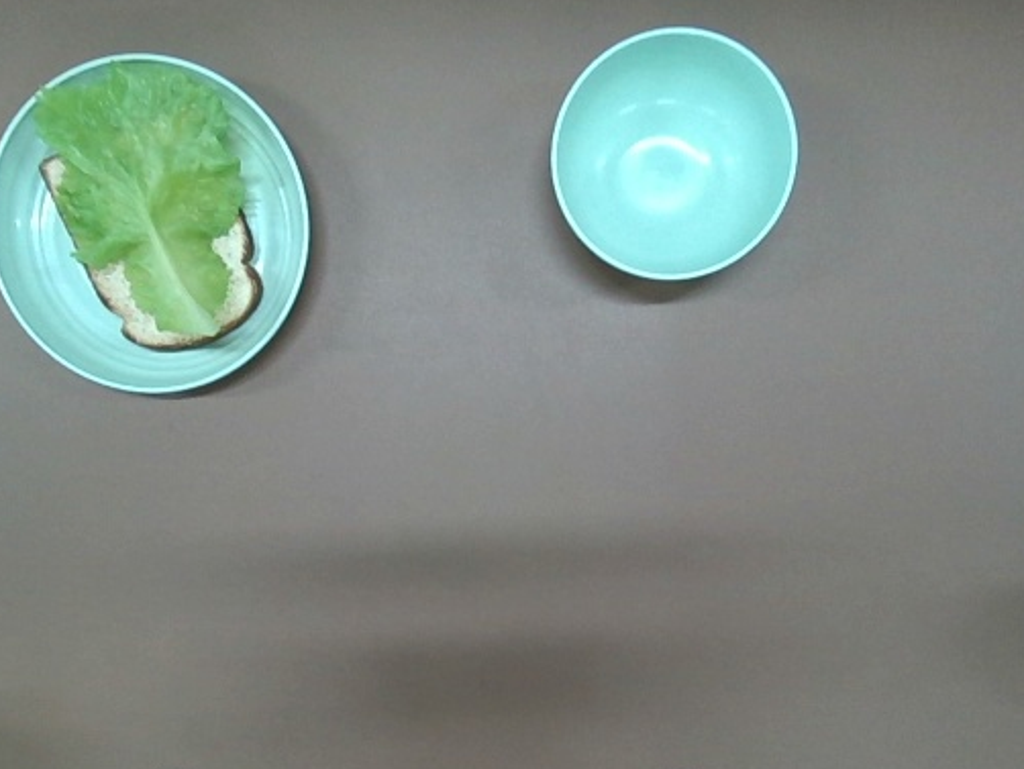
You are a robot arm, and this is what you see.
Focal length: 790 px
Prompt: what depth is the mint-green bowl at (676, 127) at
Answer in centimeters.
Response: 46.6 centimeters.

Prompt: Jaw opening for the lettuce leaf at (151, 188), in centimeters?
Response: 11.1 centimeters.

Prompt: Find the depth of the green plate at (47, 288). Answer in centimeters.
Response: 49.2 centimeters.

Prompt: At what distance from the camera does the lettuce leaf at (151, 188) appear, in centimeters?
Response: 46.1 centimeters.

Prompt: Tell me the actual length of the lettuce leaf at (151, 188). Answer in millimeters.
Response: 165 millimeters.

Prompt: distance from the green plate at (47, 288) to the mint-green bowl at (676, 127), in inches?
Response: 15.7 inches.

